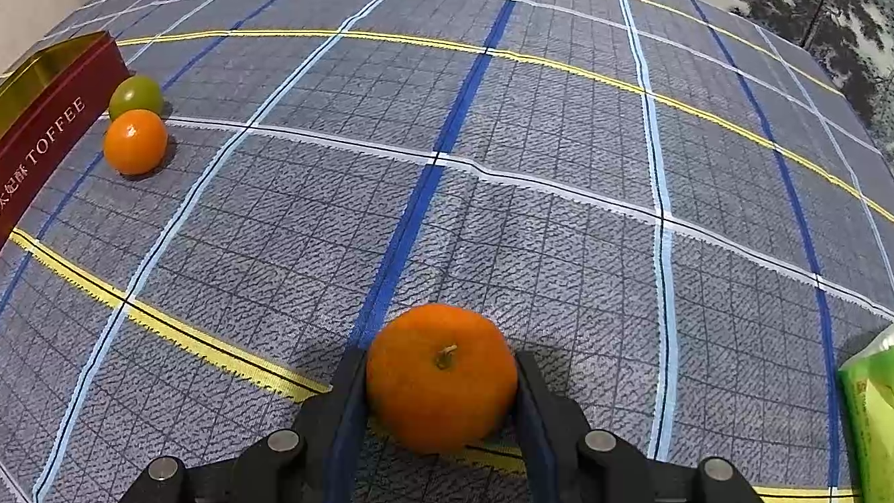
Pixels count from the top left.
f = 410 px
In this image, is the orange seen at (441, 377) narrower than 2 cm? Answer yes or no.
No.
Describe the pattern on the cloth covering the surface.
It is a grey plaid with blue, light blue, white and yellow stripes over thin dark lines.
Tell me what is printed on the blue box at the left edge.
The box at the left is dark red rather than blue, and it has the word "TOFFEE" along with some Chinese characters on it.
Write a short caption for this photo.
Gripper holding a fruit above a tablecloth
